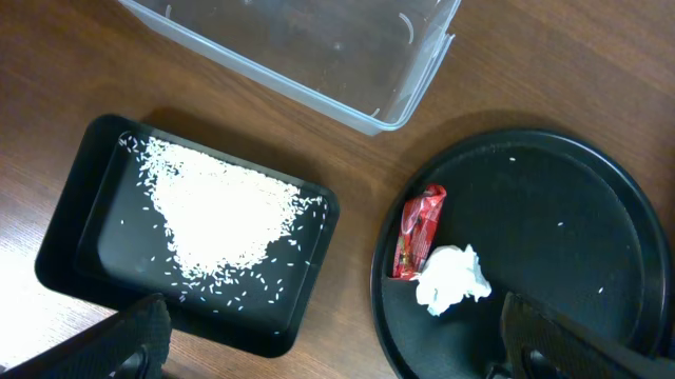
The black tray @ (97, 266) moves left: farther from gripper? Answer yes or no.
Yes.
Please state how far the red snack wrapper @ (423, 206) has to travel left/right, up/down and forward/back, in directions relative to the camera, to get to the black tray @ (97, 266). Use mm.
Left 357 mm / down 66 mm / back 2 mm.
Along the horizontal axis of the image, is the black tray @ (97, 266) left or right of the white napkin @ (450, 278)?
Left.
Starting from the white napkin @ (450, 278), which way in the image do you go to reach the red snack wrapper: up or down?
Up.
